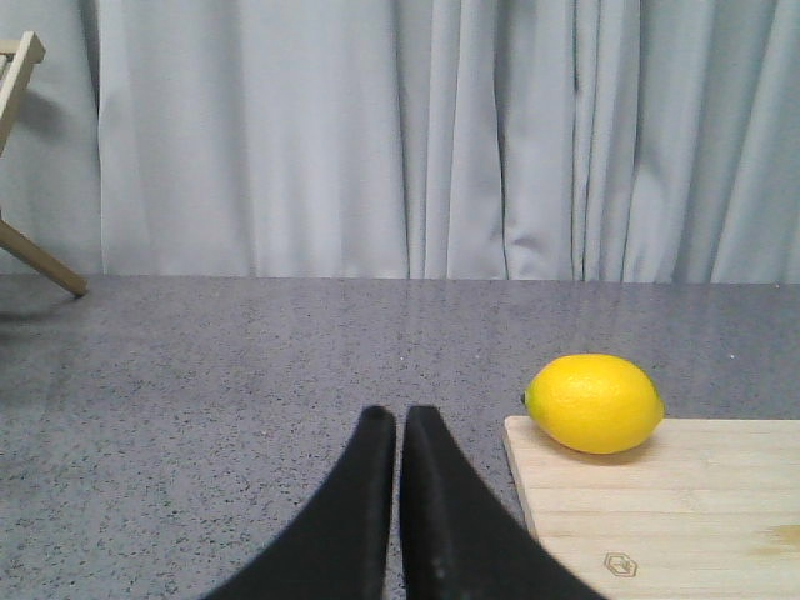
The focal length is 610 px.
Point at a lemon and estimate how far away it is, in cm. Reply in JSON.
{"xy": [595, 401], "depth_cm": 39.8}
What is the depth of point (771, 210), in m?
0.751
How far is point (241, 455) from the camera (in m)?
0.445
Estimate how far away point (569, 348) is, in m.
0.610
